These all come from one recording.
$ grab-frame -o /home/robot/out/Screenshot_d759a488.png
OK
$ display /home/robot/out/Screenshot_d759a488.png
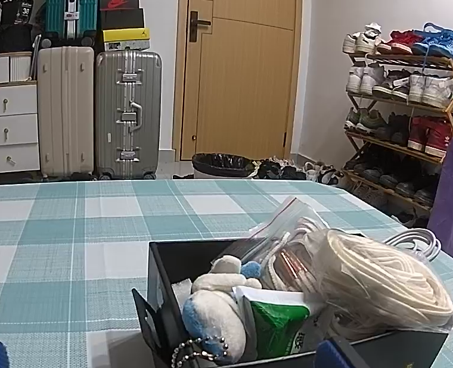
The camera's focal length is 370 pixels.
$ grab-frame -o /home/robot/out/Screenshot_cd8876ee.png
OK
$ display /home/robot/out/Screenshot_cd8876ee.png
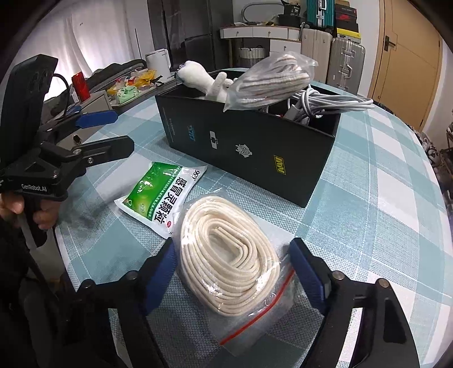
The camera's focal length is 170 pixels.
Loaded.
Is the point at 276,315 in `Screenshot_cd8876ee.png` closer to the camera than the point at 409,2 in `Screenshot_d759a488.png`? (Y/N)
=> Y
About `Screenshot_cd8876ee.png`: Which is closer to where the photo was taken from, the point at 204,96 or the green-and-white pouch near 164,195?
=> the green-and-white pouch near 164,195
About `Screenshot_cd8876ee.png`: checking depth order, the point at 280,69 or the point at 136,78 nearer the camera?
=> the point at 280,69
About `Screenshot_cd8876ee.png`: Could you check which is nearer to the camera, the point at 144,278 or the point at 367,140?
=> the point at 144,278
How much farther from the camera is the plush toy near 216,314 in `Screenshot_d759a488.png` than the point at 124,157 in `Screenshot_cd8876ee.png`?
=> 0.03 m
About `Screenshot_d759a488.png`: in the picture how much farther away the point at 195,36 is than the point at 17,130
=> 0.68 m
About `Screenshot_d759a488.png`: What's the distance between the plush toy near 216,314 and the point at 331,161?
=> 2.49 m
